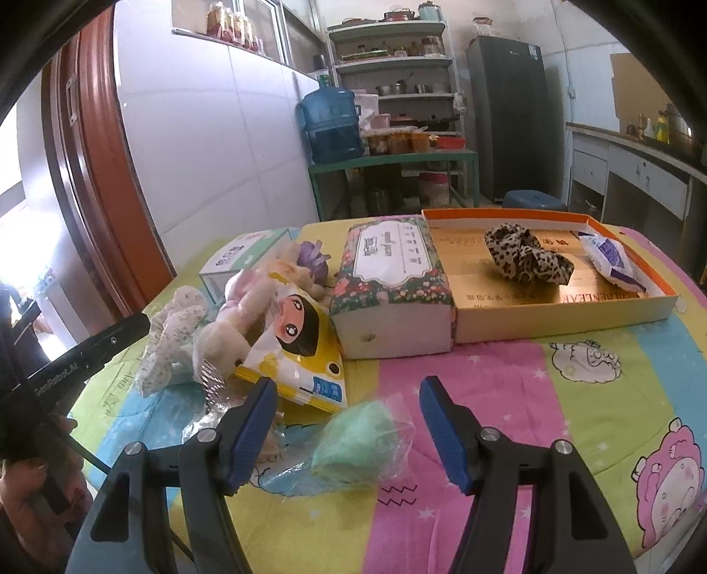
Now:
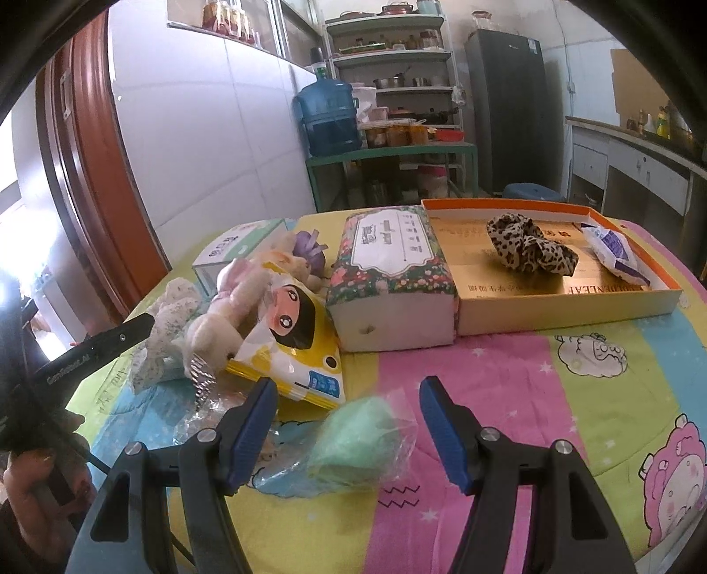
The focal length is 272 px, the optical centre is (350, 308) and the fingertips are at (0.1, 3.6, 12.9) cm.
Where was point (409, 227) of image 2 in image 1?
[409, 238]
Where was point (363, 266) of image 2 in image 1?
[364, 277]
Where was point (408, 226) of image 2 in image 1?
[408, 237]
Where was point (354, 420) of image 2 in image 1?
[355, 423]
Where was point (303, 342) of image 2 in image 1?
[307, 349]
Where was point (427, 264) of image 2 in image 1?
[426, 276]
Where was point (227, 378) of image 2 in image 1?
[235, 383]
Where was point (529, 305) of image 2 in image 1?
[525, 313]
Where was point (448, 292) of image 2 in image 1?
[445, 302]
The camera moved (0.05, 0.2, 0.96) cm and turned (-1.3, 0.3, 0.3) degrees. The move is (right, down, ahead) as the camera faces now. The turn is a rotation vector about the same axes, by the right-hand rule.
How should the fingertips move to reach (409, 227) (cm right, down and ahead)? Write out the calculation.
Same point in image 1: (409, 238)
Lens distortion: small
With the camera's turn undone = (409, 238) rotated by (1.3, -0.3, -0.3) degrees = (407, 231)
Shift in y = 231 - 227 = 4 px, too small to triangulate
Depth ≈ 21.6 cm
Right of the camera ≈ 5.0 cm
Down from the camera ≈ -6.8 cm
Offset = (right, down, depth) - fingertips = (5.0, -6.8, 21.6) - (0.1, 3.6, 12.9) = (4.9, -10.4, 8.7) cm
Would the fingertips close on that exact spot? no
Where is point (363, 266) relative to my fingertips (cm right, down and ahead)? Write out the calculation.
Same point in image 1: (364, 277)
Lens distortion: small
With the camera's turn undone = (364, 277) rotated by (1.3, -0.3, -0.3) degrees = (362, 271)
Shift in y = 271 - 266 = 5 px, too small to triangulate
Depth ≈ 18.0 cm
Right of the camera = (x - centre x) · depth / focal length = (363 - 350) · 18.0 / 272 = 0.9 cm
Down from the camera = (y - centre y) · depth / focal length = (266 - 308) · 18.0 / 272 = -2.8 cm
Offset = (right, down, depth) - fingertips = (0.9, -2.8, 18.0) - (0.1, 3.6, 12.9) = (0.8, -6.4, 5.1) cm
Would the fingertips close on that exact spot? no
